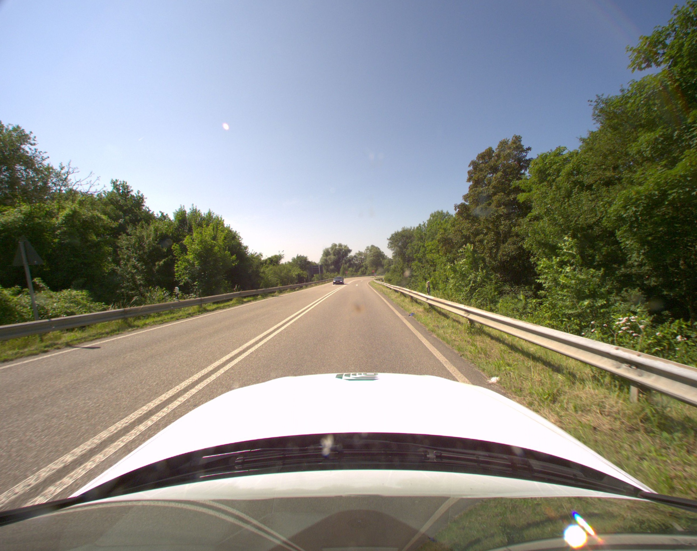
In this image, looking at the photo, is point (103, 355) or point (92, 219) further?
point (92, 219)

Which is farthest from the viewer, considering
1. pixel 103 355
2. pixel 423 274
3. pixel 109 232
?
pixel 423 274

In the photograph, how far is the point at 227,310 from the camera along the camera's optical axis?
41.2 feet

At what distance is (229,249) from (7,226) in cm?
1439

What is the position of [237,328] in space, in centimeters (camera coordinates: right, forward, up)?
(-355, 796, -163)

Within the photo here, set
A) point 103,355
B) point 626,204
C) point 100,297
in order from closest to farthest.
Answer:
1. point 103,355
2. point 626,204
3. point 100,297

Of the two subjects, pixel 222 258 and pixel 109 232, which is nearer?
pixel 109 232

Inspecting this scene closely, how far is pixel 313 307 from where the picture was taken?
12800 mm

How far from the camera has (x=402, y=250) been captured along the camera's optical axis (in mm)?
66993

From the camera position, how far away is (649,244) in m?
8.38

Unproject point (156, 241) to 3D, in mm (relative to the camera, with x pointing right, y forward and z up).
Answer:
(-17899, 23672, 2881)

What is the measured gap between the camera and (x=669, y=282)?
32.5 feet

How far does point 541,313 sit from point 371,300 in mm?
8716

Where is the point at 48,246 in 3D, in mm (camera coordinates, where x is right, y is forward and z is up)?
(-15528, 13278, 1367)

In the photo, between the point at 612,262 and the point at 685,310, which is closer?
the point at 685,310

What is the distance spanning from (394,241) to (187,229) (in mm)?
50734

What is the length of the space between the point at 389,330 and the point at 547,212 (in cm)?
967

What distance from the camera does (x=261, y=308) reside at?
1292 centimetres

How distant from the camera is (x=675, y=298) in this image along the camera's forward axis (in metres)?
9.60

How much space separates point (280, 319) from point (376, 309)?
14.6 feet

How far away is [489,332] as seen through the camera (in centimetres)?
708

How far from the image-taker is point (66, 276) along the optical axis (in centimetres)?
1347

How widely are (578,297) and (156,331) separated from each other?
12198 mm
